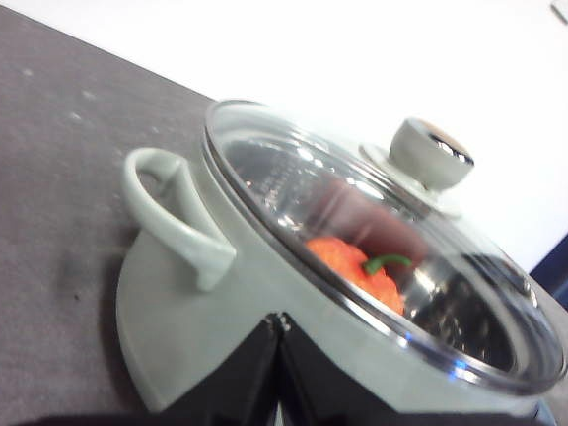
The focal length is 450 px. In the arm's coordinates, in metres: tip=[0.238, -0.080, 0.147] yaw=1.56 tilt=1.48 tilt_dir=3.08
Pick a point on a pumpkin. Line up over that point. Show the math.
Pumpkin: at (354, 268)
Where the gripper would land: below the image
Offset right in the image ~ 0.074 m
Offset up in the image ~ 0.143 m
Image right, in the arm's axes = (cos(yaw), sin(yaw)) = (cos(1.56), sin(1.56)) = (0.011, 1.000)
Image up, in the arm's axes = (-sin(yaw), cos(yaw)) = (-1.000, 0.011)
Move = offset right * image right + offset up * image up = 0.074 * (0.011, 1.000) + 0.143 * (-1.000, 0.011) = (-0.142, 0.076) m
Goal = tip + move = (0.238, -0.080) + (-0.142, 0.076) = (0.096, -0.004) m
Distance to move = sqrt((-0.142)**2 + 0.076**2) = 0.161 m
Lined up already (within 0.02 m)? 0.161 >= 0.02, so no
